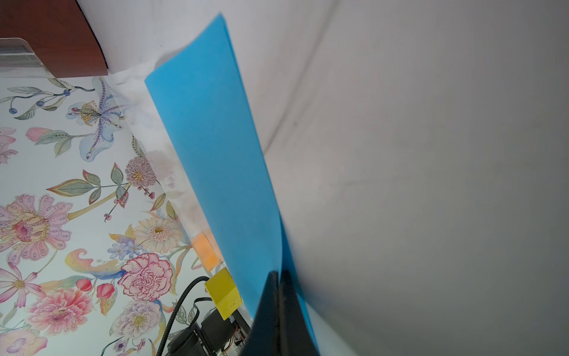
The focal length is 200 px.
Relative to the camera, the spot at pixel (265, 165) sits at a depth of 65 mm.
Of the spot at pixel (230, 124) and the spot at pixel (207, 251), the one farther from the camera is the spot at pixel (207, 251).
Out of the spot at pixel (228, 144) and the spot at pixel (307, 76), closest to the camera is the spot at pixel (307, 76).
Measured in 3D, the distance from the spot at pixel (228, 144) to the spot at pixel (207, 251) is 235 mm.
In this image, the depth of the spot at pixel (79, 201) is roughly 528 mm.
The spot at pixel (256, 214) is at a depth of 85 mm.
